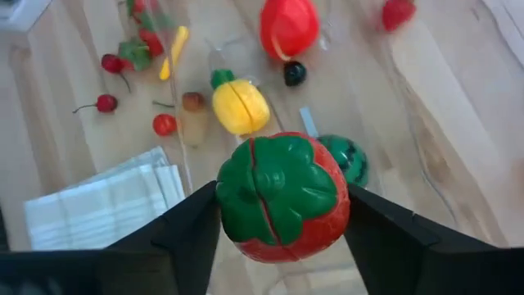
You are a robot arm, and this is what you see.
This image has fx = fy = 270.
[request] Do we move right or left to line up with the yellow fruit at (240,106)? Use a full sentence.
[reply] Relative to the end effector, the yellow fruit at (240,106) falls on the left.
[request] pointing line of jaws within 0.05 meters of the red fruit at (288,26)
[reply] no
[request] From fingertips to the striped dark green ball, what's the distance? Use a full sentence.
[reply] From the end effector fingertips to the striped dark green ball it is 0.133 meters.
[request] Sideways, where's the green leaf cap compared to the fingertips? Use a full sentence.
[reply] Centering the tool tip on the green leaf cap calls for a sideways translation of 0.004 meters to the left.
[request] How far in front of the end effector tip, along its axis, is the red fruit at (288,26)? Use a full sentence.
[reply] The forward offset of the red fruit at (288,26) from the gripper's fingertips along the approach axis is 0.166 meters.
